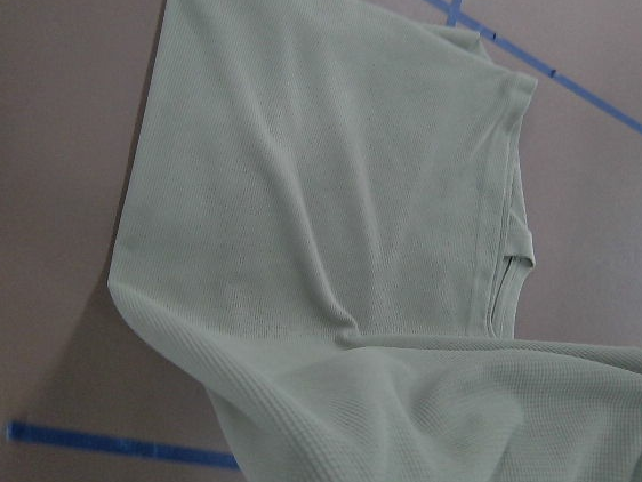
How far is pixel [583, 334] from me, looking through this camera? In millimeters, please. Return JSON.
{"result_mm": 517}
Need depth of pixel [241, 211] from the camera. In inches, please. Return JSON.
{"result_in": 14.8}
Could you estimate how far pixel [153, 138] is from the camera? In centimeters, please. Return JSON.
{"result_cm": 35.5}
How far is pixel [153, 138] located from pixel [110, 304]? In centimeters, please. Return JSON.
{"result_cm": 11.2}
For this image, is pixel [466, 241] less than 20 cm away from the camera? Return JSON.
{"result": false}
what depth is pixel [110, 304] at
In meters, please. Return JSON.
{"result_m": 0.342}
